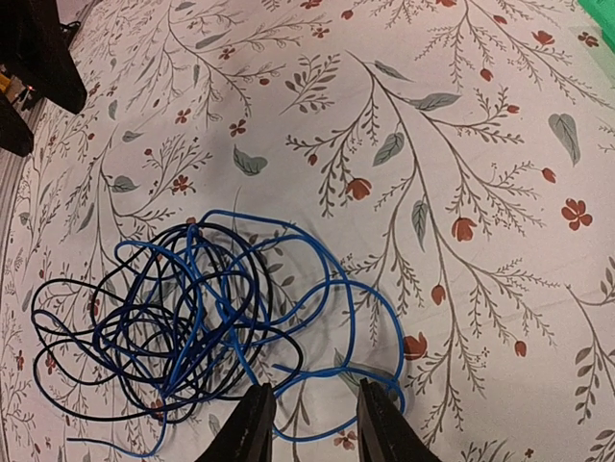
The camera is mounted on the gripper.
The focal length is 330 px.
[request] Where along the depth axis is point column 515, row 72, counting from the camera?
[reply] approx. 15.1 centimetres
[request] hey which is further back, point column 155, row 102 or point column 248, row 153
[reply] point column 155, row 102
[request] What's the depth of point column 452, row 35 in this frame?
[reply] approx. 17.2 centimetres
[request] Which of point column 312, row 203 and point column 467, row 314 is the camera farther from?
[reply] point column 312, row 203
